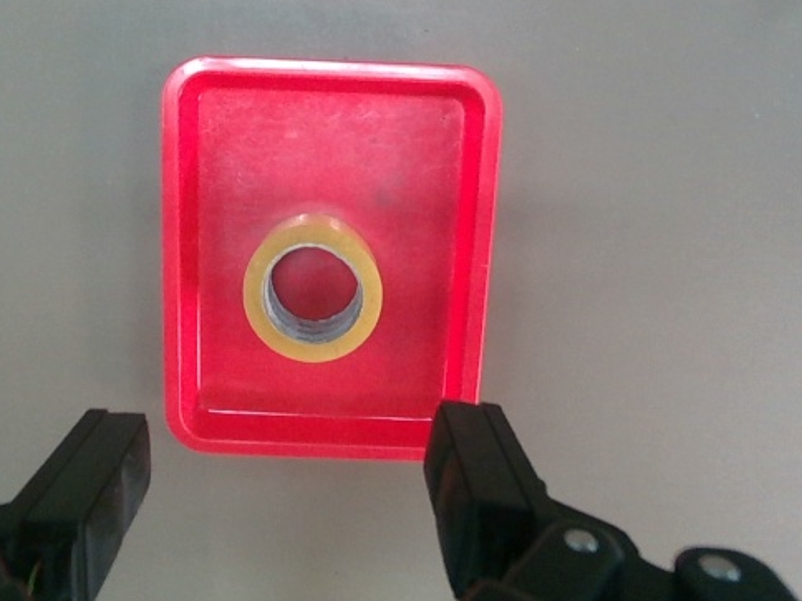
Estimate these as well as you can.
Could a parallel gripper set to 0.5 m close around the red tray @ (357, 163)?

Yes

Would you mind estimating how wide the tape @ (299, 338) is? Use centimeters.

I'd put it at 10.8 cm.

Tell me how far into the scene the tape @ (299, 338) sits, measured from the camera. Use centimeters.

51.5 cm.

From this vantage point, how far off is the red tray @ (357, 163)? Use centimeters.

53.3 cm or so.

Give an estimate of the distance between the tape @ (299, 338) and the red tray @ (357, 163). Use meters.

Close to 0.151 m.

